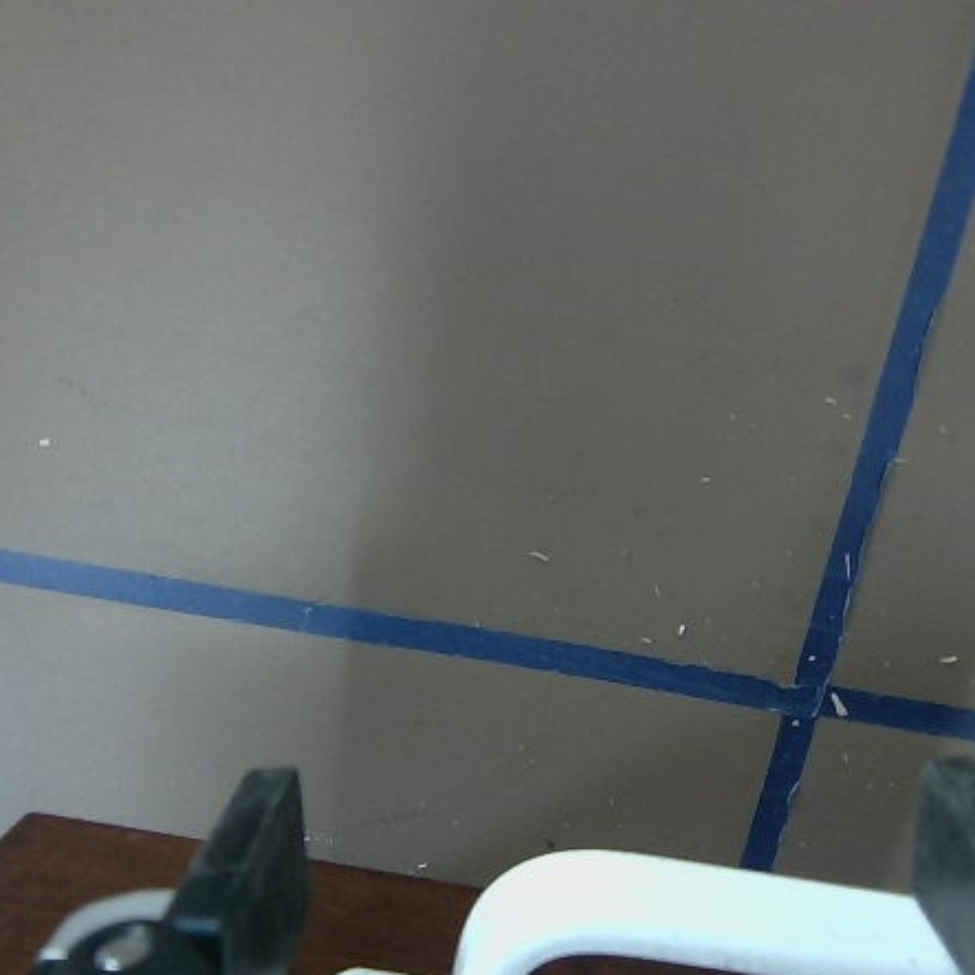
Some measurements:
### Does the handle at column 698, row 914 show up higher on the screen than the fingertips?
no

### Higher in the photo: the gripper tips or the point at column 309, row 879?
the gripper tips

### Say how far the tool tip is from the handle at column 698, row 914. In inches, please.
2 in

